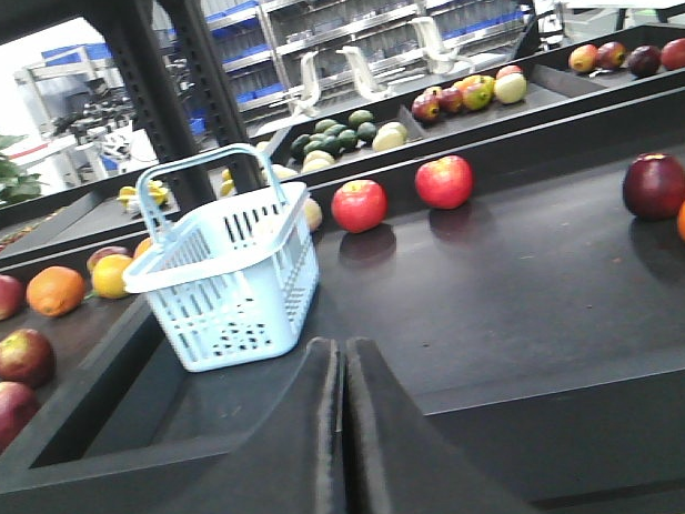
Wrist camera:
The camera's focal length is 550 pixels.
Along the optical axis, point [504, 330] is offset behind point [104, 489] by 12.8 cm.
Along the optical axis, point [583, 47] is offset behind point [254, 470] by 152.1 cm.
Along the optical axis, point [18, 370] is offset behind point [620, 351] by 25.5 cm.
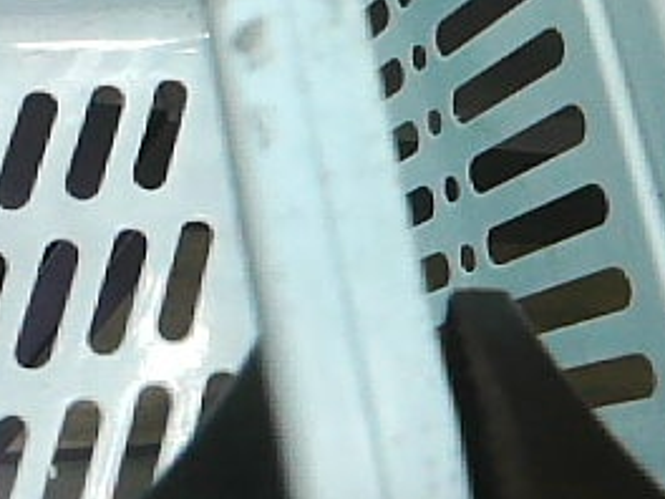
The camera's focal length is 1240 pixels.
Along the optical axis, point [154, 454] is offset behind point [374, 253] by 23.8 cm.
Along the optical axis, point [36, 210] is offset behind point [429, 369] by 22.9 cm.
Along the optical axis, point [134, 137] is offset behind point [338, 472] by 24.5 cm.
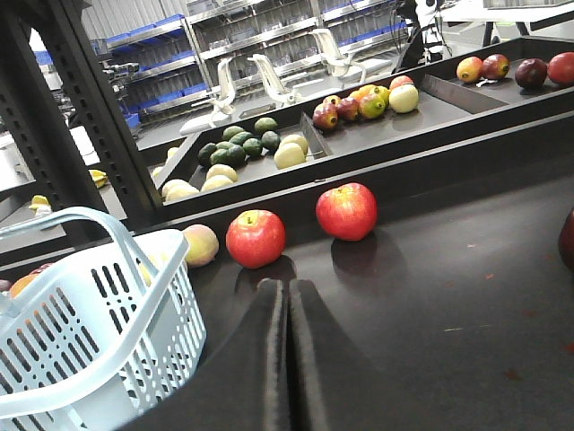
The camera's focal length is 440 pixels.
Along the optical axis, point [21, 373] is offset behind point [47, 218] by 7.6 cm.
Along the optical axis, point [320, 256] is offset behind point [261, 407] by 64.7 cm.
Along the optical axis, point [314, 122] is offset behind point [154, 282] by 91.5 cm.
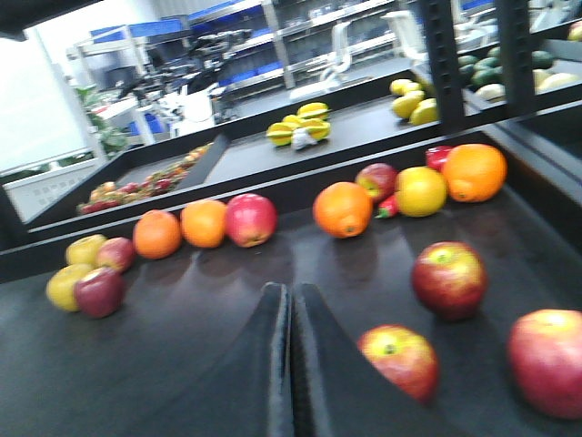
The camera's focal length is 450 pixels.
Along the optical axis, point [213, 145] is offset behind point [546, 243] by 97.8 cm.
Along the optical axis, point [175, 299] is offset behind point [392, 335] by 34.9 cm.
